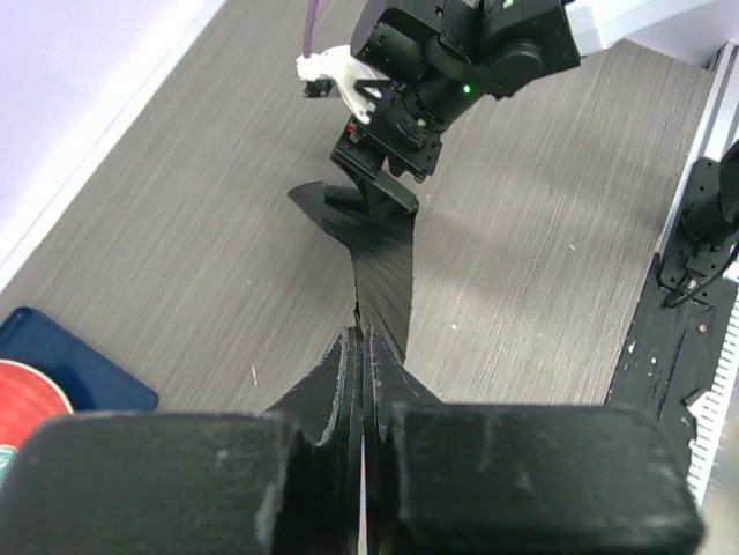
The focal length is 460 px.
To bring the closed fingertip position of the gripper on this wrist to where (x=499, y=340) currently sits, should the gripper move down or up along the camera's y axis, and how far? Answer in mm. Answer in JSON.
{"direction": "down", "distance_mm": 53}

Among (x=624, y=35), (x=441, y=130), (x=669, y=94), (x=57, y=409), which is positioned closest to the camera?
(x=624, y=35)

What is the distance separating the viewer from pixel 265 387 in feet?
1.705

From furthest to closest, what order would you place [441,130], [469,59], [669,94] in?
[669,94], [441,130], [469,59]

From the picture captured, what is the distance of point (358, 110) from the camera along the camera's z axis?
42.3cm

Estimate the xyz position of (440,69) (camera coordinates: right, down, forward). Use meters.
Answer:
(0.055, -0.165, 0.355)

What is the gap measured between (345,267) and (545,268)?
0.248m

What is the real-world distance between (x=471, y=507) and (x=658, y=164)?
71.3 centimetres

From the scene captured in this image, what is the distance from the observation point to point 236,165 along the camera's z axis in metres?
0.603

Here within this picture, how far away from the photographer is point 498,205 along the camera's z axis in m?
0.588

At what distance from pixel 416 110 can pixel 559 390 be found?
0.350 meters

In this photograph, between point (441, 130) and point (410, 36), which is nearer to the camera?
point (410, 36)

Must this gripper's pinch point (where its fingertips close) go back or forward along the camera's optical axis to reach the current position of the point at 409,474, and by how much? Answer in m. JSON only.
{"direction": "back", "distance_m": 0.114}

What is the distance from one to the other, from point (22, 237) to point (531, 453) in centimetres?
71.1

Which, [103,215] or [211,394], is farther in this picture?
[103,215]

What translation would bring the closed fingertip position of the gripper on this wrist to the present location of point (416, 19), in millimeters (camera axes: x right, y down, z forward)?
(36, -207, 176)

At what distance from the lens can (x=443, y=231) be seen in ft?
1.892

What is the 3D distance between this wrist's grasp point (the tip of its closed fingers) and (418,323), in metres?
0.399

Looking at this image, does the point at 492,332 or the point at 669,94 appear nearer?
the point at 492,332

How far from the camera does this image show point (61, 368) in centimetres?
52.1

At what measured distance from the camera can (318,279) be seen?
55.8cm

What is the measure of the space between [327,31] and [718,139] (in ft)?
1.886

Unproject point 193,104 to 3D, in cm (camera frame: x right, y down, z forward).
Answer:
(-24.9, -24.6, 63.2)

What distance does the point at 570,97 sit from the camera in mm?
638

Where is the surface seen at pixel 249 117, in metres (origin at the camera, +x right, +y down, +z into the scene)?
(-0.167, -0.225, 0.626)

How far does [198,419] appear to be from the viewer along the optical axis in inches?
1.35

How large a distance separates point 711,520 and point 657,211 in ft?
1.192
